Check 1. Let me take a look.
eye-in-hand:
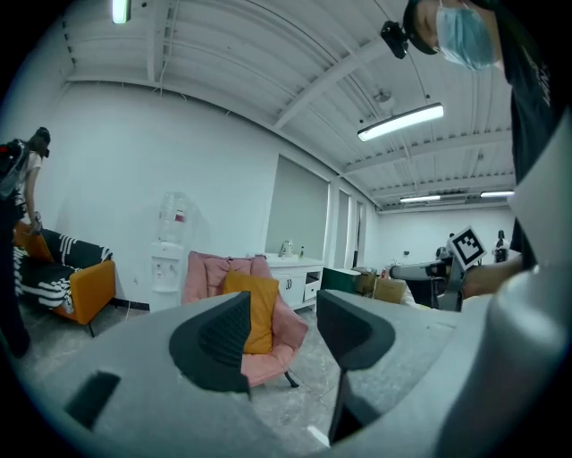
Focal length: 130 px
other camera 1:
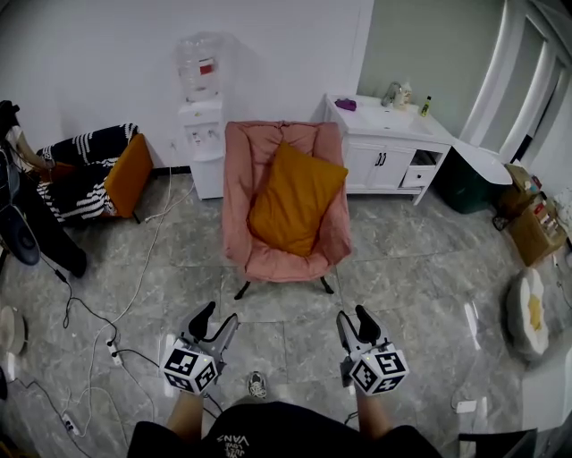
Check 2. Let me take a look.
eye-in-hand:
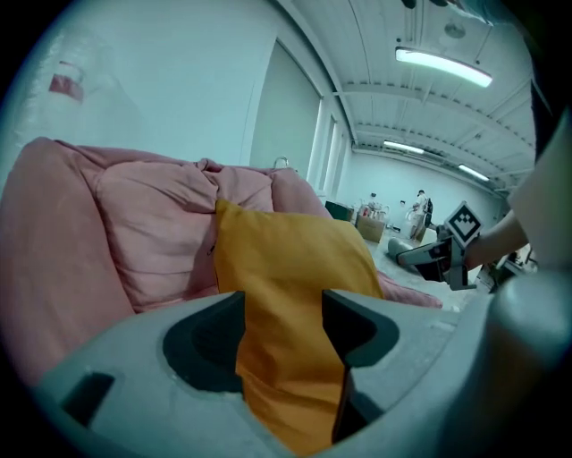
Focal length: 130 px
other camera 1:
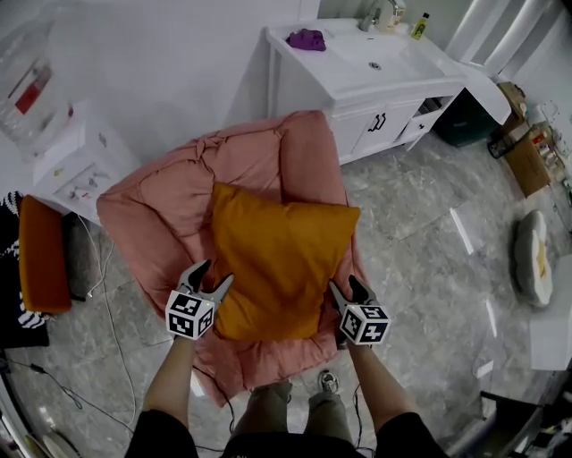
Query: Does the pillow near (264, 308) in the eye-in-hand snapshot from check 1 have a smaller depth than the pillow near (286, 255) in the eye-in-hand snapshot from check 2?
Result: No.
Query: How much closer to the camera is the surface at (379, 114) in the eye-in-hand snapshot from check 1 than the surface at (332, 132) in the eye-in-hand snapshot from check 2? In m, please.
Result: 1.41 metres.
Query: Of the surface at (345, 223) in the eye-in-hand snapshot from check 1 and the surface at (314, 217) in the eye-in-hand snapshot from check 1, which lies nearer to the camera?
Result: The surface at (314, 217) in the eye-in-hand snapshot from check 1.
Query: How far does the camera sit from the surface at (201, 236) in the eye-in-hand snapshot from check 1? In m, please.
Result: 1.41 metres.
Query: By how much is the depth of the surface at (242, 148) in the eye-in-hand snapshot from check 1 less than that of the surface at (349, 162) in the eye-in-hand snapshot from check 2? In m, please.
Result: 2.63 metres.
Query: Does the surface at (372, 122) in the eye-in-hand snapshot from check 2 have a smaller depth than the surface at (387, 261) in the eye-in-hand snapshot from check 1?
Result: Yes.
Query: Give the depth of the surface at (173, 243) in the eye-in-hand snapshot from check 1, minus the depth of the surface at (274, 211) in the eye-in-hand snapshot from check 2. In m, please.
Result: 0.65 metres.
